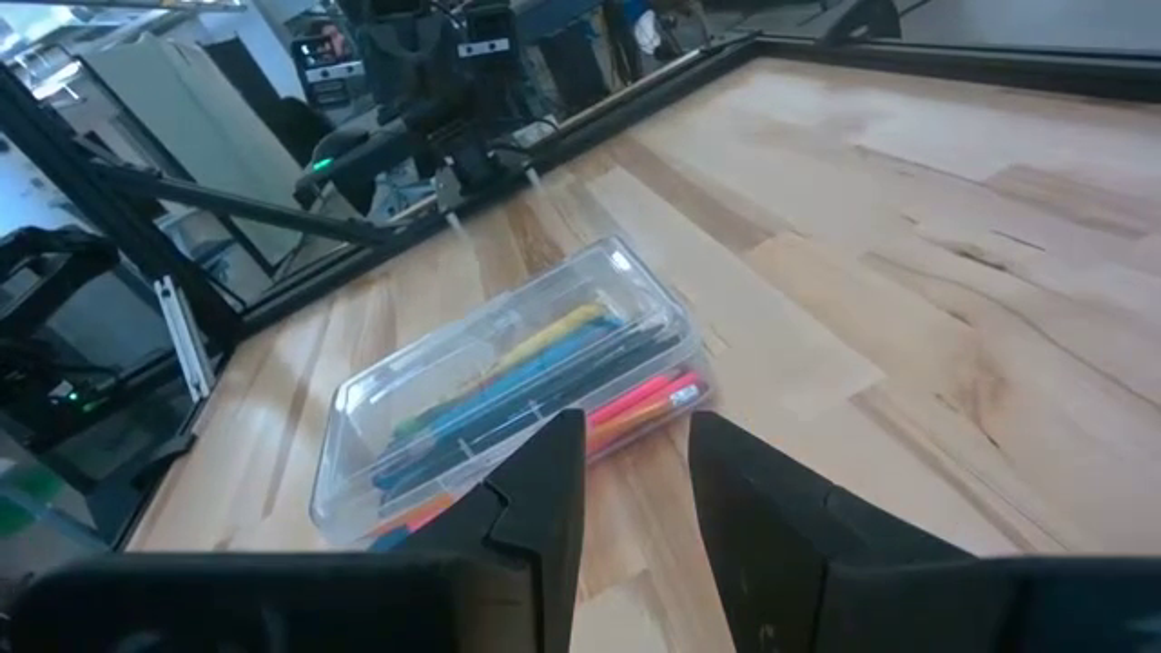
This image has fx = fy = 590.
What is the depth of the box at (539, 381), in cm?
30.2
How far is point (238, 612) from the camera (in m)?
0.036
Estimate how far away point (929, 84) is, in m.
0.454
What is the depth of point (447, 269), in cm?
59.9
